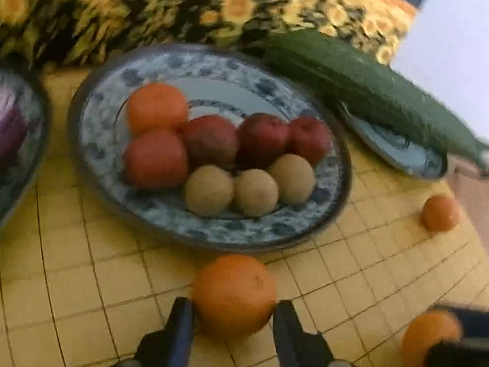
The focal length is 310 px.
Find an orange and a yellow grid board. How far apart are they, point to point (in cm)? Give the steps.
Orange: at (233, 290), depth ≈ 11.3 cm
Yellow grid board: at (80, 284), depth ≈ 12.6 cm
Gap across the image ≈ 6.8 cm
Depth gap = 12.6 − 11.3 = 1.3 cm
Straight-line distance = √(gap across the image² + depth gap²) = √(6.8² + 1.3²) = 6.9 cm
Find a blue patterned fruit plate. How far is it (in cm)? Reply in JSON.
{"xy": [412, 159], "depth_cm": 25.4}
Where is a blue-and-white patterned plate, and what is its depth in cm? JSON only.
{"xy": [219, 83], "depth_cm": 21.6}
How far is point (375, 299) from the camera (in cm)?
16.8
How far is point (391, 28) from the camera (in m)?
0.261
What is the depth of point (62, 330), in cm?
11.4
